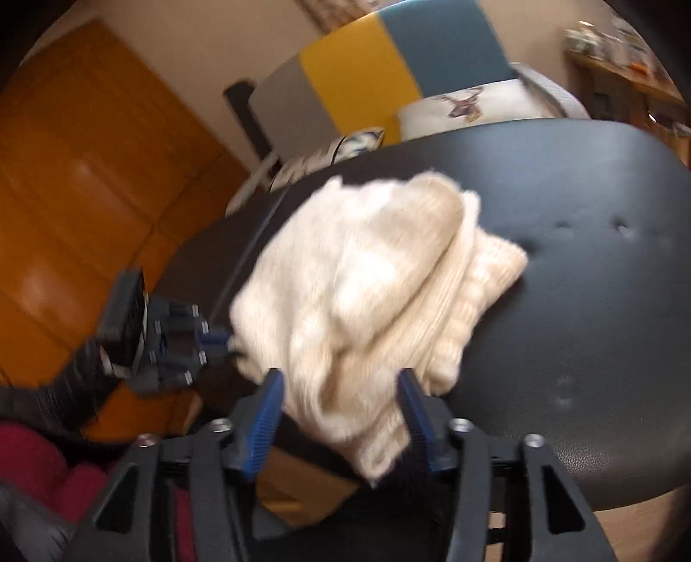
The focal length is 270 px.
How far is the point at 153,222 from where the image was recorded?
115.1 centimetres

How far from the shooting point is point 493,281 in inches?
7.23

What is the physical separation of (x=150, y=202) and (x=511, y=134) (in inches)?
62.29

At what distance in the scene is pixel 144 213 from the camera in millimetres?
1100

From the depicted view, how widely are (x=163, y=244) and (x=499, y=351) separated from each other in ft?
5.076

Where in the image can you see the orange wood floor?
[64,206]

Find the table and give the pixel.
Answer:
(603, 260)

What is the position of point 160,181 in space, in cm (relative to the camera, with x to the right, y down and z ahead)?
(-102.9, -67.5, 115.0)

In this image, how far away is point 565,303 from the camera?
0.150 metres

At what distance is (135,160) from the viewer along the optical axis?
3.286 ft

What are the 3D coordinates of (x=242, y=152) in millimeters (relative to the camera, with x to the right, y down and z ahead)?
(-660, -989, 1510)

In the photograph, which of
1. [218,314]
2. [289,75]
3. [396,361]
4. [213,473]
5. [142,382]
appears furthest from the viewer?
[289,75]

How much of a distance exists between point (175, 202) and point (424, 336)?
158.8cm

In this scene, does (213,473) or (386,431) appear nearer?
(213,473)

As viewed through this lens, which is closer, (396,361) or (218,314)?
(396,361)

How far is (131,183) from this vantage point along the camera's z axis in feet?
3.315

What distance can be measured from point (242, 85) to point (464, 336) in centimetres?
149.4

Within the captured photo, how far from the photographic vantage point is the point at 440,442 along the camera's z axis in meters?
0.069

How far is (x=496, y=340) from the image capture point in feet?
0.568
